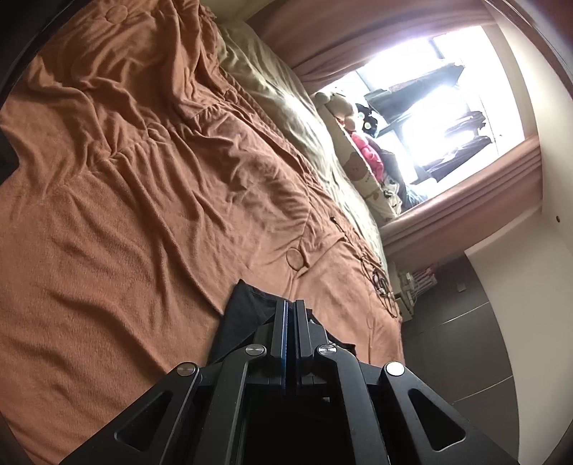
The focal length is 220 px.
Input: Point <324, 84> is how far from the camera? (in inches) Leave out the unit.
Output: 41.2
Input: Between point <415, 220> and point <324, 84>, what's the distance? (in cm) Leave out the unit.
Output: 121.5
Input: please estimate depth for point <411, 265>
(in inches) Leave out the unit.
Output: 70.5
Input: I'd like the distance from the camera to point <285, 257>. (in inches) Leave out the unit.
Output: 18.8
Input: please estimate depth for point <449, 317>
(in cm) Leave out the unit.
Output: 146.1
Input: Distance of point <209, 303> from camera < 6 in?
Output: nope
